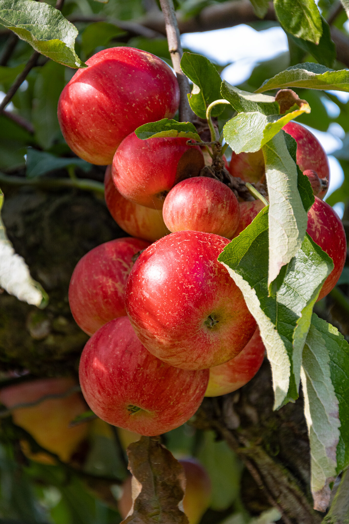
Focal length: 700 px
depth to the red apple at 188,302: 14.1 in
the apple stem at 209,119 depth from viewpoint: 15.7 in
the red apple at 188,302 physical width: 2.9 in
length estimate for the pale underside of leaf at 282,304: 3.7 in
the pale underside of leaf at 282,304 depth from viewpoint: 13.5 in
